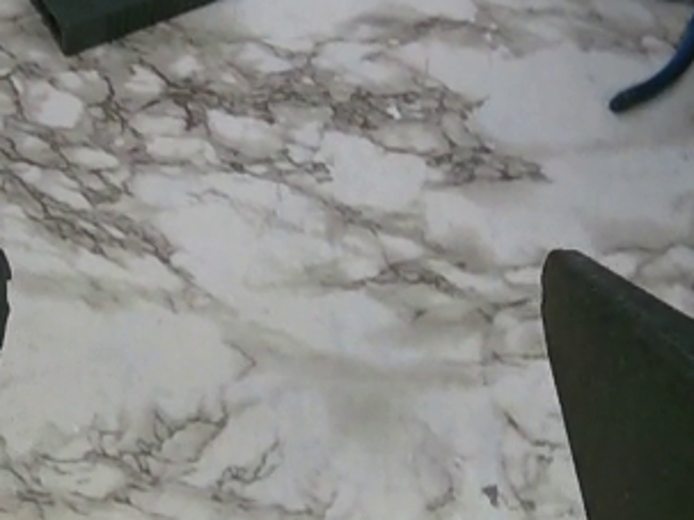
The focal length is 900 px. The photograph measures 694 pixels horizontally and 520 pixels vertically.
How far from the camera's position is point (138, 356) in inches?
15.25

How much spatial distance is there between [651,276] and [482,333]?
10.6 centimetres

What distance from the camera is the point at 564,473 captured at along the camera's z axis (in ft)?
1.374

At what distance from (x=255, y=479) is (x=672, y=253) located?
0.254 m

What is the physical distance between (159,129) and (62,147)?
0.154 feet

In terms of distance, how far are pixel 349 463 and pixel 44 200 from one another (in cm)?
17.9

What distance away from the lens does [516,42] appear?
51.9 centimetres

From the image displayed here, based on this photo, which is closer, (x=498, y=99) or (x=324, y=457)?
(x=324, y=457)

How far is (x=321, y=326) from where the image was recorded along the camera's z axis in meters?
0.416

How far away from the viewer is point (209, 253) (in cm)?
41.5

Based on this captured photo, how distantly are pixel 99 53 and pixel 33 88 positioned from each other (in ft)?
0.126

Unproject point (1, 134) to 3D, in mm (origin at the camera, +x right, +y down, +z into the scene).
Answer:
(-162, -59, 410)

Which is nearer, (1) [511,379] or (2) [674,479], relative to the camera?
(2) [674,479]

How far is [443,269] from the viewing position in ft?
1.458

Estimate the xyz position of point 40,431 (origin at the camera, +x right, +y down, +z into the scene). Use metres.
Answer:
(-0.123, 0.068, 0.365)

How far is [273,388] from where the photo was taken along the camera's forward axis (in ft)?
1.305

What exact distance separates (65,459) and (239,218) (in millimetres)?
132

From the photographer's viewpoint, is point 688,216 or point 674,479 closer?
point 674,479

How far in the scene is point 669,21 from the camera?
0.561 meters

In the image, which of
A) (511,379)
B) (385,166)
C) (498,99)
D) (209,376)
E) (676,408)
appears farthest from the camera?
(498,99)

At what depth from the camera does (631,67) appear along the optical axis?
53.5 centimetres

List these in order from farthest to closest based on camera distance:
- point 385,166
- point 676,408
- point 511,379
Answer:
point 385,166
point 511,379
point 676,408

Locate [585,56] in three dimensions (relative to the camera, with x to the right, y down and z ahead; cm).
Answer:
(14.2, -12.1, 53.0)
